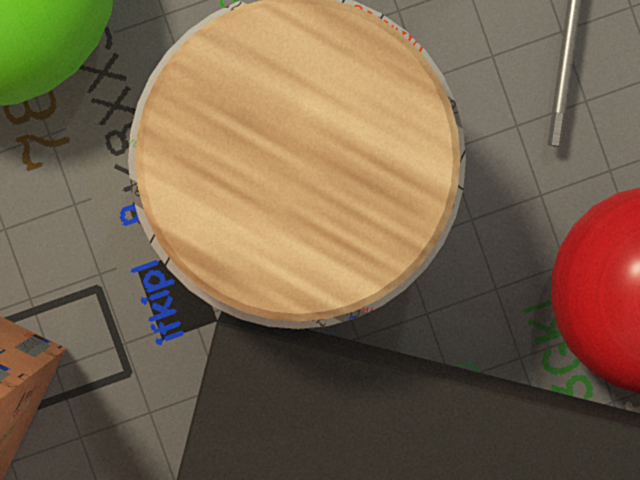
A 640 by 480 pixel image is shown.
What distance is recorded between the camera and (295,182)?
1.259 feet

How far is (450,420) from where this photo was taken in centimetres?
44.0

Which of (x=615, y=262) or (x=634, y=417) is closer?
(x=615, y=262)

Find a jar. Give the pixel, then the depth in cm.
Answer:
(296, 160), 38.4 cm

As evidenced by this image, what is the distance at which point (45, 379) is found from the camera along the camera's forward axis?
18.36 inches

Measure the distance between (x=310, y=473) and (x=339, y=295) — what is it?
75 millimetres

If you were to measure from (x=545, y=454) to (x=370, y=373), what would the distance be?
5.3cm

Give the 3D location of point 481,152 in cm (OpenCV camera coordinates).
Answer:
(4.9, -2.7, 48.9)

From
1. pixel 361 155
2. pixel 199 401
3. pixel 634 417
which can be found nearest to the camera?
pixel 361 155

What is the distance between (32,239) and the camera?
0.487m

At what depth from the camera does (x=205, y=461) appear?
17.29 inches

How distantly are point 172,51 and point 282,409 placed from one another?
0.104 meters

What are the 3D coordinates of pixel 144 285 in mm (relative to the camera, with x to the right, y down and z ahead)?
(-53, 14, 488)

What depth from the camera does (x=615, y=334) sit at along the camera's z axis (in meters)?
0.441

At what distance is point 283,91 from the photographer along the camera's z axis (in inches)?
15.08

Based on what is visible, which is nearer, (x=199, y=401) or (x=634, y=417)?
(x=199, y=401)

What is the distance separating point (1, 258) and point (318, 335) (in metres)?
0.099

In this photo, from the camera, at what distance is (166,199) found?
38.3cm
